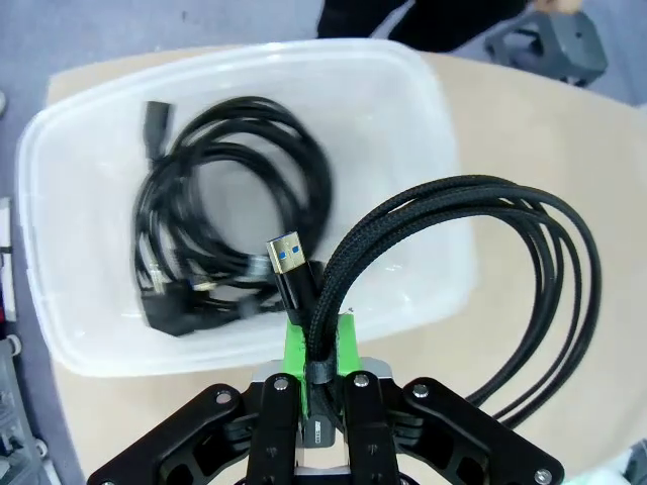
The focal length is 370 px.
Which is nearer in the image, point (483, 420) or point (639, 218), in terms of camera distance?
point (483, 420)

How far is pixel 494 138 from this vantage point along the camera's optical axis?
0.38m

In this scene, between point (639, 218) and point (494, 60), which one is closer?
point (639, 218)

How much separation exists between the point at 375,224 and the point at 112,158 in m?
0.30

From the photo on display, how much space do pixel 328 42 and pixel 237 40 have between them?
120.3 centimetres

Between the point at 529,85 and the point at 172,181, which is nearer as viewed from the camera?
the point at 172,181

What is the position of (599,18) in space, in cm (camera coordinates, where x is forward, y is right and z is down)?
(136.9, 162.9, -135.2)

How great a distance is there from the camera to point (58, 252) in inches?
9.78

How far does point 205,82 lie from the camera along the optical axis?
24.5 cm

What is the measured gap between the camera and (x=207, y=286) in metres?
0.26

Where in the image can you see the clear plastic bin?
(425,91)

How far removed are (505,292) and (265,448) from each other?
375 mm

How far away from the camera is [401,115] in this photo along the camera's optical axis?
0.28 metres

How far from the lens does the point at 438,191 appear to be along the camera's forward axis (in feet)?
0.43

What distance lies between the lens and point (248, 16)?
1.21 m

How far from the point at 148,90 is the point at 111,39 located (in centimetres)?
137.7

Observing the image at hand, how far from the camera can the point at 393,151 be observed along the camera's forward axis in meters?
0.32

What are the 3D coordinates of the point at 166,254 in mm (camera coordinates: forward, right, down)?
(265, -120, 4)
